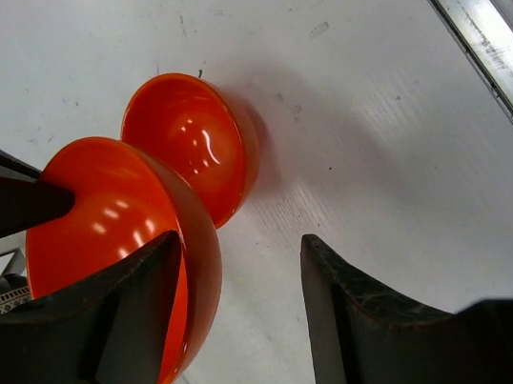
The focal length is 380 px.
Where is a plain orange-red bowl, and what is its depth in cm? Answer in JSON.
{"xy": [196, 128], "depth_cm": 27.5}
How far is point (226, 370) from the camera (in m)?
0.367
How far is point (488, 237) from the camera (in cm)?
22.0
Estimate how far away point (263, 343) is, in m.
0.333
